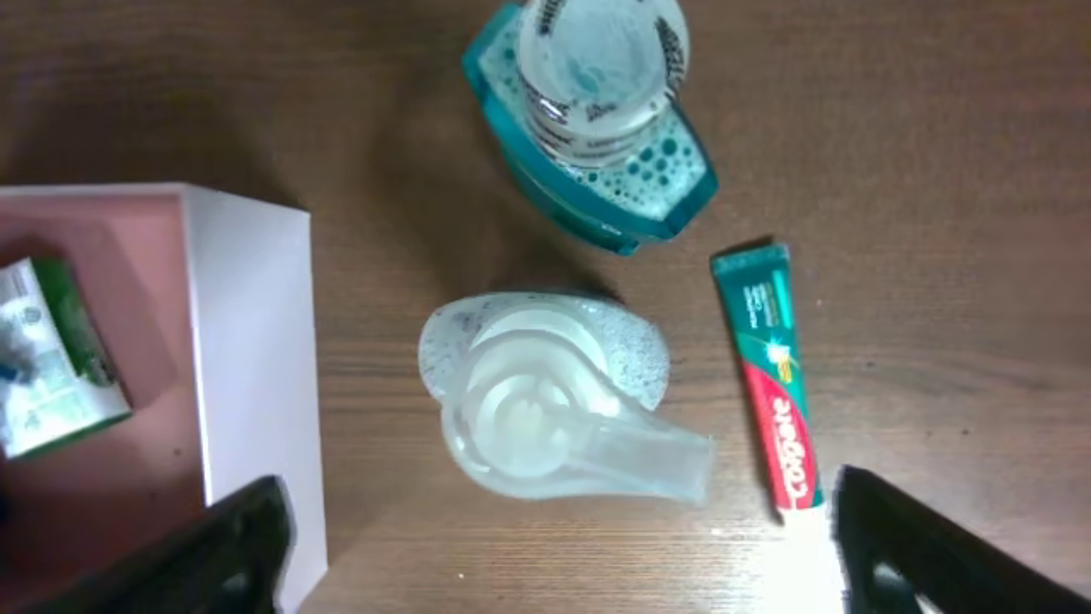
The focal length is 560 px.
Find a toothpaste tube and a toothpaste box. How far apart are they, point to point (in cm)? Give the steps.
Toothpaste tube: pixel (752, 272), depth ~ 26.1 cm
Toothpaste box: pixel (62, 401), depth ~ 26.0 cm
Offset across the image ~ 33.3 cm
Depth offset = 26.1 - 26.0 = 0.1 cm
Straight-line distance = sqrt(offset across the image**2 + depth offset**2) = sqrt(33.3**2 + 0.1**2) = 33.3 cm
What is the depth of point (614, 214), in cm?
14.6
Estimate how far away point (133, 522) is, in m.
0.293
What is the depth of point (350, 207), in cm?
27.8
